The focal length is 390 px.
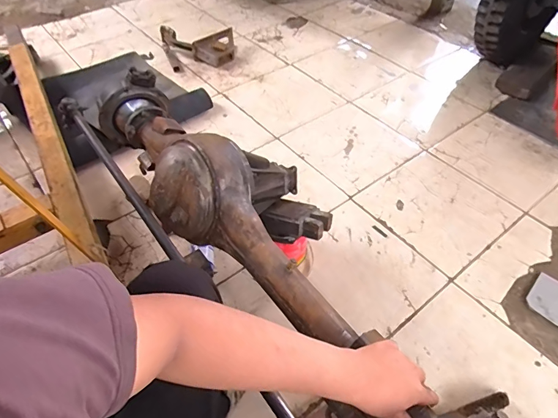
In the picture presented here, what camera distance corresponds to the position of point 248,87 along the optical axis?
157.8cm

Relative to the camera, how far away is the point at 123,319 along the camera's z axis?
11.02 inches

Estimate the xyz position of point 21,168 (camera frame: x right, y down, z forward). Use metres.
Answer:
(-0.831, -0.131, 1.241)

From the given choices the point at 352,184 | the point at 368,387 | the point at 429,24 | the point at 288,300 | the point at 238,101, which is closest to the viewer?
the point at 368,387

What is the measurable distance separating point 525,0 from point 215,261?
4.738 feet

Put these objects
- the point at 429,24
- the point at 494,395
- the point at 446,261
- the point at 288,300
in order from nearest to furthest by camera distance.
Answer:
the point at 288,300 < the point at 494,395 < the point at 446,261 < the point at 429,24

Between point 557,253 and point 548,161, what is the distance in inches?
14.91

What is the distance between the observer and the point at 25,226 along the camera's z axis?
964 millimetres

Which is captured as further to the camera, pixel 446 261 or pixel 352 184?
pixel 352 184

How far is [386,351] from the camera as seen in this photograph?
524mm

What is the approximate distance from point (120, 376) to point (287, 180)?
29.37 inches

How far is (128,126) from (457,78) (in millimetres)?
1417

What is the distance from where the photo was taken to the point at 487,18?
142.5cm

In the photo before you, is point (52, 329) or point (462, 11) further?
point (462, 11)

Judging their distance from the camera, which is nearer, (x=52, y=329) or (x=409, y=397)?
(x=52, y=329)

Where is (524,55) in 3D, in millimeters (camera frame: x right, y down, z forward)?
(1096, -684, 1719)

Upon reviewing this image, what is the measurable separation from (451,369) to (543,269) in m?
0.42

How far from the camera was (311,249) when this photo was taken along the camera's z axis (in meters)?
1.11

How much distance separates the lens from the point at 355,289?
1.05m

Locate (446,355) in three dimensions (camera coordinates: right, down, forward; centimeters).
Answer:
(40.3, 35.4, 92.8)

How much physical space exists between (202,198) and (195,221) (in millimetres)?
61

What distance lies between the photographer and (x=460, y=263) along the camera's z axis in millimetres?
1094

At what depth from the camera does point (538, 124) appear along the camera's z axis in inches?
55.68
